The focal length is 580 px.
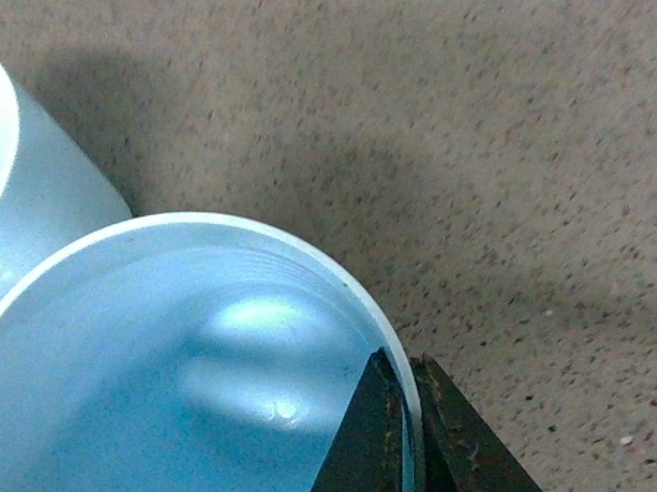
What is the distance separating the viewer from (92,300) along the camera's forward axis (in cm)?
11.5

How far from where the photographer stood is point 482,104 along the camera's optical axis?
216mm

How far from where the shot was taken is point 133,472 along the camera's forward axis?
13.2 cm

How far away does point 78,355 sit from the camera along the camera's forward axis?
0.391 feet

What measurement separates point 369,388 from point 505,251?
0.127 metres

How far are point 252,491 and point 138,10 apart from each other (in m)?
0.209

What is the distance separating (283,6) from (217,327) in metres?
0.152

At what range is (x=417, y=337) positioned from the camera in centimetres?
19.6

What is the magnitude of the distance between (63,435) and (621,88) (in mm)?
207

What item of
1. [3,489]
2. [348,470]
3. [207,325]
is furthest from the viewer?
[207,325]

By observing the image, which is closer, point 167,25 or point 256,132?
point 256,132

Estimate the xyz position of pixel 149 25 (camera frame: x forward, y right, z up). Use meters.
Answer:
(0.253, -0.078, 0.096)

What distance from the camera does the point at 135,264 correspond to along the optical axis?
112 mm

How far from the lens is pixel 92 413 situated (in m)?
0.126

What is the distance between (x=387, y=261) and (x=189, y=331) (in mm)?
80

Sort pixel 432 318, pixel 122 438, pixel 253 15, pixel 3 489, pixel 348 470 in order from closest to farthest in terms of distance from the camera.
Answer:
1. pixel 348 470
2. pixel 3 489
3. pixel 122 438
4. pixel 432 318
5. pixel 253 15

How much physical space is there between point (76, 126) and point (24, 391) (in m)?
0.165

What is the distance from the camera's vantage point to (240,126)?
231mm

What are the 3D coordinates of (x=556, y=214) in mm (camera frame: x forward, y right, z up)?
(200, 79, 11)

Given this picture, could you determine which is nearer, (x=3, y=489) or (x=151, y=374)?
(x=3, y=489)

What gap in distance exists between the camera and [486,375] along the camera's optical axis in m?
0.189

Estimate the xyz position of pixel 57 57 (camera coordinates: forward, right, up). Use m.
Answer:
(0.256, -0.120, 0.083)

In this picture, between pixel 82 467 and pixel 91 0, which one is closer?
pixel 82 467
